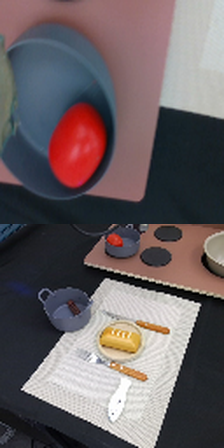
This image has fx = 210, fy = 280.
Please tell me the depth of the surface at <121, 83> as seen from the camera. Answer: Approximately 24.4 cm.
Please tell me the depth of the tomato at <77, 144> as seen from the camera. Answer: Approximately 22.7 cm.
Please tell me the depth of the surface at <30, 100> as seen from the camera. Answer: Approximately 25.2 cm.
